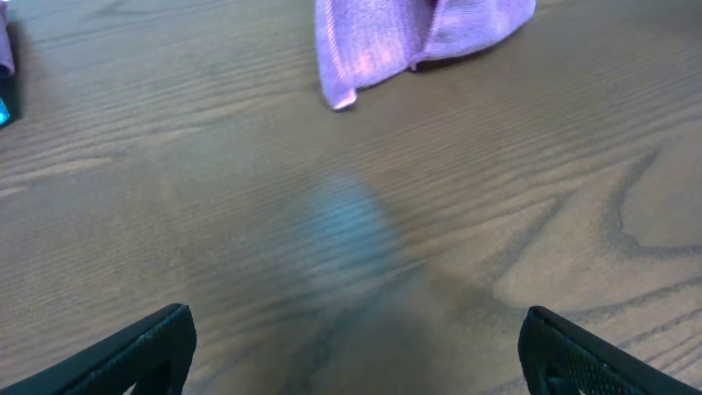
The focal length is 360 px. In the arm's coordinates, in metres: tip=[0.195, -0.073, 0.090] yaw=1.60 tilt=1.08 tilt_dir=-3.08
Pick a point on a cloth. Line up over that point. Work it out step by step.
Cloth: pixel (378, 34)
Where the gripper would land: (361, 383)
Offset right in the image ≈ 0.018 m
Offset up in the image ≈ 0.262 m
Image right, in the arm's axes = (cos(yaw), sin(yaw)) = (cos(1.60), sin(1.60)) = (-0.029, 1.000)
Image up, in the arm's axes = (-sin(yaw), cos(yaw)) = (-1.000, -0.029)
Move = offset right × image right + offset up × image up = 0.018 × (-0.029, 1.000) + 0.262 × (-1.000, -0.029) = (-0.263, 0.010) m
Target = tip + move = (0.195, -0.073) + (-0.263, 0.010) = (-0.068, -0.063) m
Distance to move = √((-0.263)² + 0.010²) = 0.263 m
Lined up already (within 0.02 m)? 0.263 ≥ 0.02, so no
